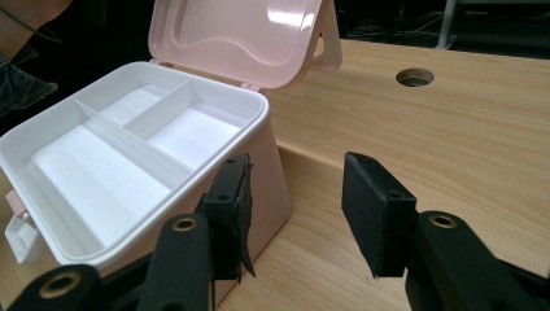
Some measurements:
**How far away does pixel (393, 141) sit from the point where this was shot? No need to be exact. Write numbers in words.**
Three hundred twenty-seven millimetres

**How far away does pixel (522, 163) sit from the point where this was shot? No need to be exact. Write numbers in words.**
Two hundred seventy-one millimetres

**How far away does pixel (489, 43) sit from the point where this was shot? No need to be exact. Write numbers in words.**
One thousand four hundred eighty-seven millimetres

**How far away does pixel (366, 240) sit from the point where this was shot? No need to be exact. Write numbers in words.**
Eighty-four millimetres

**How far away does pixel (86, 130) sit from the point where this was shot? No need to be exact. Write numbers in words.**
Two hundred eighty-five millimetres

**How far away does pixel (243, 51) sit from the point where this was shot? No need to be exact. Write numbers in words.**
Two hundred fifty-six millimetres

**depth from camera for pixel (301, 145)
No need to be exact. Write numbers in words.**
Three hundred fifty-five millimetres

